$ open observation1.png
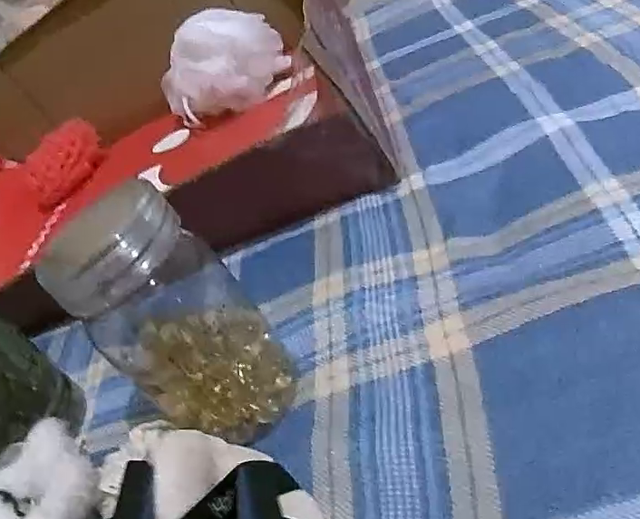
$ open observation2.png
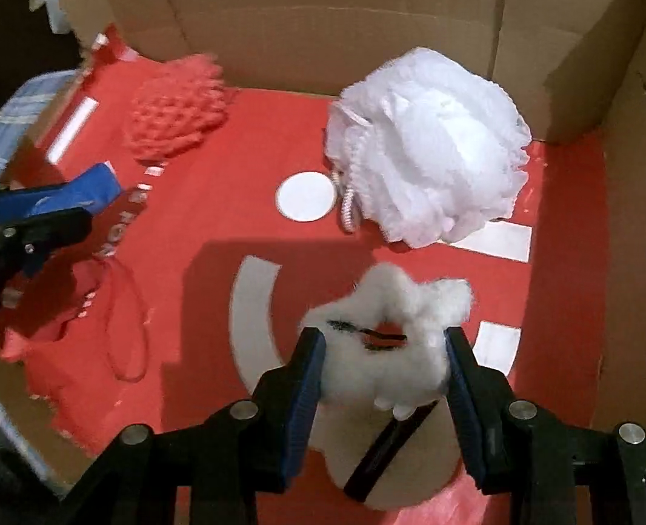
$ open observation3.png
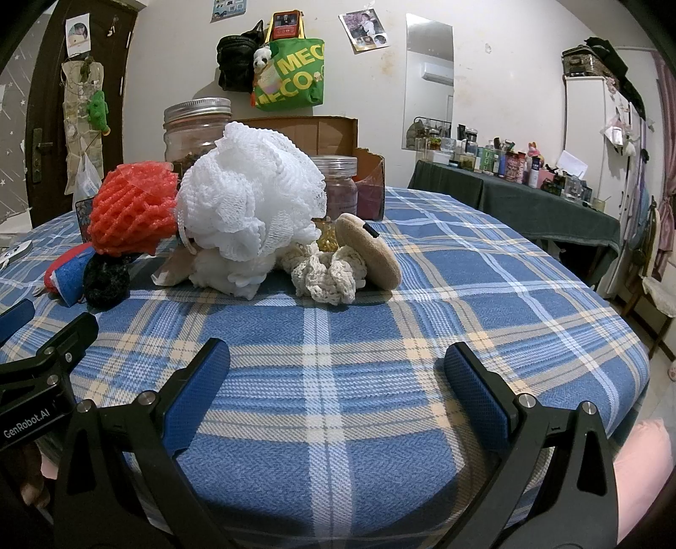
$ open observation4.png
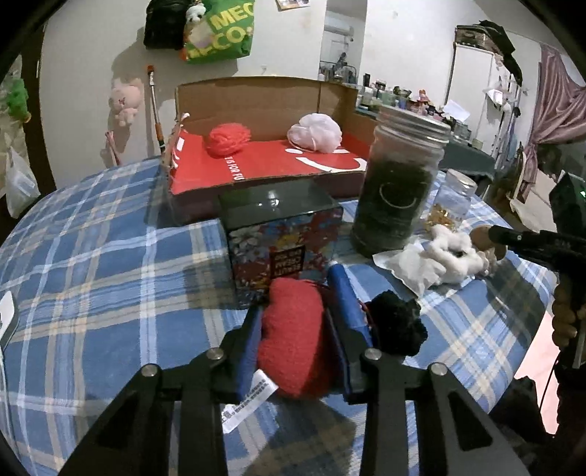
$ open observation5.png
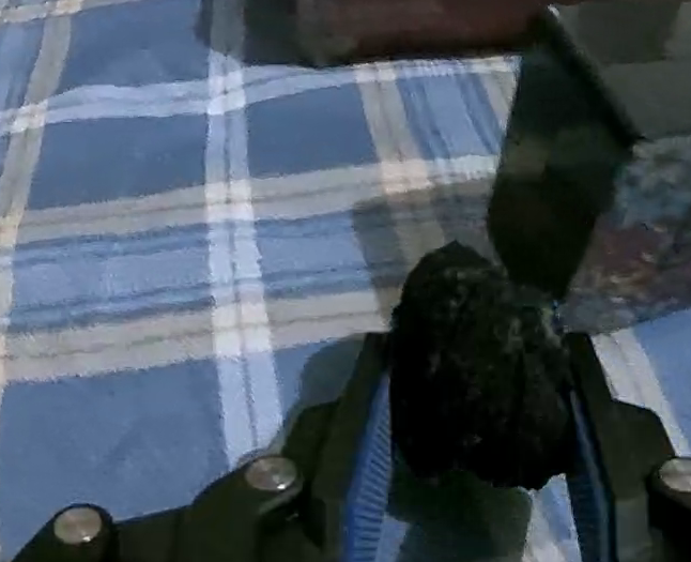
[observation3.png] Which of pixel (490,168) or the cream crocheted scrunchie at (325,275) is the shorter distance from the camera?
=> Between the cream crocheted scrunchie at (325,275) and pixel (490,168), the nearer to the camera turns out to be the cream crocheted scrunchie at (325,275).
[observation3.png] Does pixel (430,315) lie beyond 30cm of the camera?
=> no
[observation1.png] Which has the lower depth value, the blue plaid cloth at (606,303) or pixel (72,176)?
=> Between the blue plaid cloth at (606,303) and pixel (72,176), the one that comes first in depth is the blue plaid cloth at (606,303).
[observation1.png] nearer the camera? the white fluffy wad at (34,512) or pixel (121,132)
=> Of the white fluffy wad at (34,512) and pixel (121,132), nearest the camera position is the white fluffy wad at (34,512).
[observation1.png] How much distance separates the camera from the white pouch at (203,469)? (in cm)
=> The camera is separated from the white pouch at (203,469) by 11.5cm.
